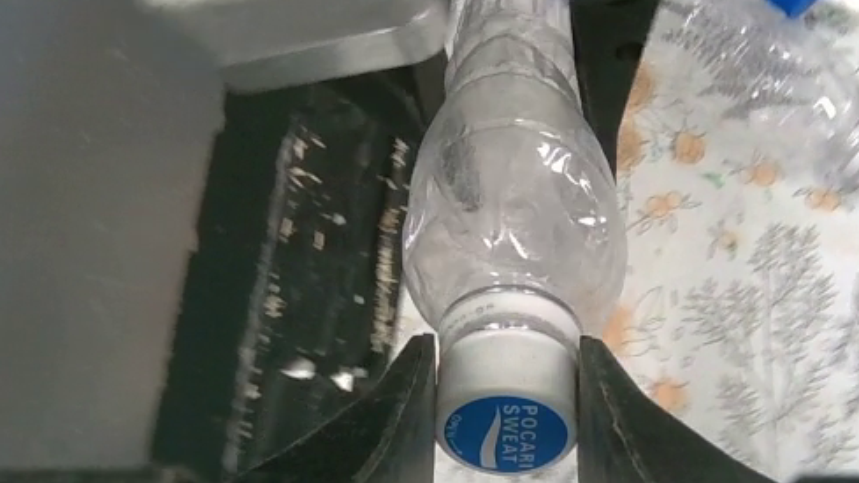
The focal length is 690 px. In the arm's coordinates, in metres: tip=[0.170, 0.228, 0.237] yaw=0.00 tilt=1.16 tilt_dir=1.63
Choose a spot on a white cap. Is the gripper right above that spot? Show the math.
White cap: at (508, 380)
Going straight down, the gripper lands at: (512, 354)
Offset right in the picture: about 0.002 m
Offset up in the picture: about -0.008 m
Picture right, in the arm's axes = (cos(yaw), sin(yaw)) = (cos(0.00), sin(0.00)) = (1.000, 0.000)
Picture up, in the arm's axes = (-sin(yaw), cos(yaw)) = (0.000, 1.000)
Move = offset right * picture right + offset up * picture up = 0.002 * (1.000, 0.000) + (-0.008) * (0.000, 1.000) = (0.002, -0.008) m
Target = tip + move = (0.170, 0.228) + (0.002, -0.008) = (0.172, 0.220) m
Length of the move = sqrt(0.002^2 + (-0.008)^2) = 0.008 m
Lined up (within 0.02 m)? 0.008 < 0.02, so yes
